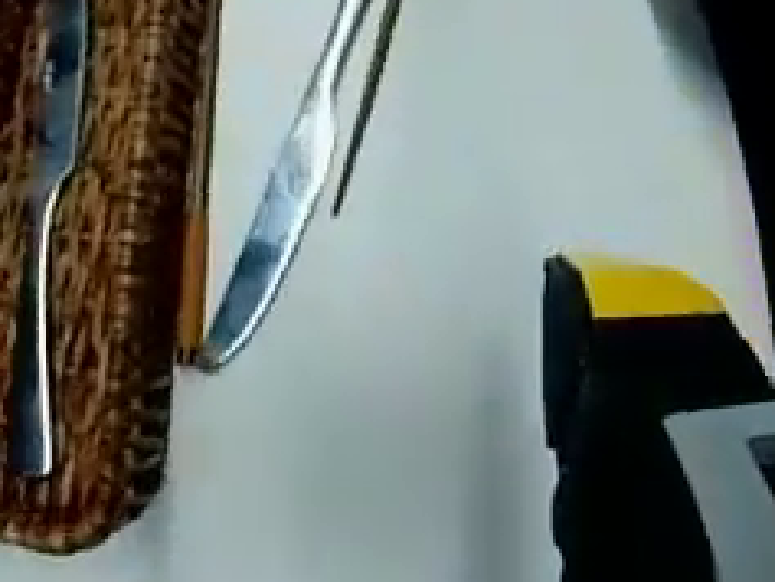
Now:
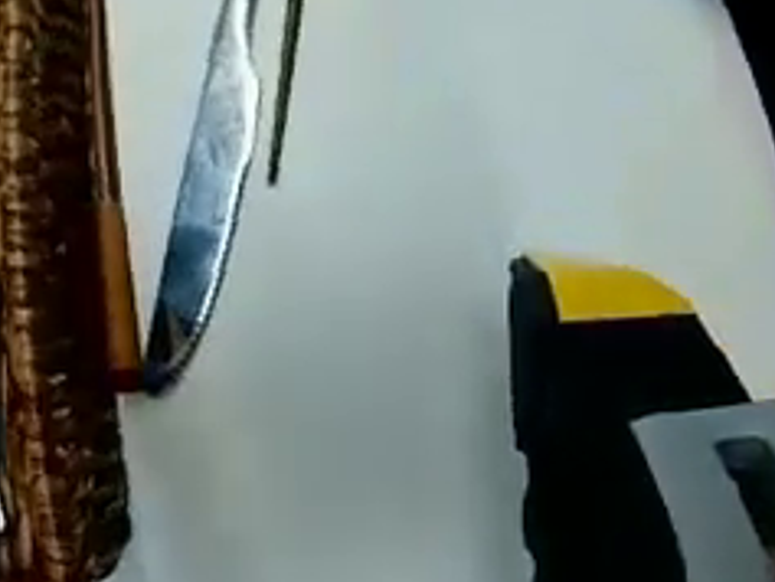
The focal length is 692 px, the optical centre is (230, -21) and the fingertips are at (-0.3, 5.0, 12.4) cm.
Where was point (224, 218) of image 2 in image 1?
[290, 237]
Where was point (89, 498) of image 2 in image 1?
[137, 444]
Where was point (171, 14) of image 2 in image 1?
[272, 68]
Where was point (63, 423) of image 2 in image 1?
[136, 374]
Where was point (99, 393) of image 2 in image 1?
[159, 362]
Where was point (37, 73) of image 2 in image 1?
[163, 96]
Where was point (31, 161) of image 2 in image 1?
[149, 163]
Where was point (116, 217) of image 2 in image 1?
[202, 221]
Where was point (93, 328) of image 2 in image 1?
[169, 306]
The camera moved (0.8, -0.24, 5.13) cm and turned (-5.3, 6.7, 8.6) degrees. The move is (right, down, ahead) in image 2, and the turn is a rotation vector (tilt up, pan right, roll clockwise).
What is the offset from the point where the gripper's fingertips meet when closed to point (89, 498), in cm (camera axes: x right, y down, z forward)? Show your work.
In image 1: (137, 444)
Lens distortion: too large to triangulate
Estimated depth ≈ 14.3 cm
Right of the camera ≈ -3.8 cm
Down from the camera ≈ 13.8 cm
Offset = (right, down, depth) - fingertips = (-3.8, 13.8, 14.3) - (-0.3, 5.0, 12.4) = (-3.5, 8.8, 1.9) cm
Between the fingers? no
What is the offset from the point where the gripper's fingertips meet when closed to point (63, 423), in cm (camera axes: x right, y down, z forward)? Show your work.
In image 1: (136, 374)
Lens distortion: too large to triangulate
Estimated depth ≈ 14.7 cm
Right of the camera ≈ -4.3 cm
Down from the camera ≈ 11.4 cm
Offset = (right, down, depth) - fingertips = (-4.3, 11.4, 14.7) - (-0.3, 5.0, 12.4) = (-4.0, 6.4, 2.3) cm
Between the fingers? no
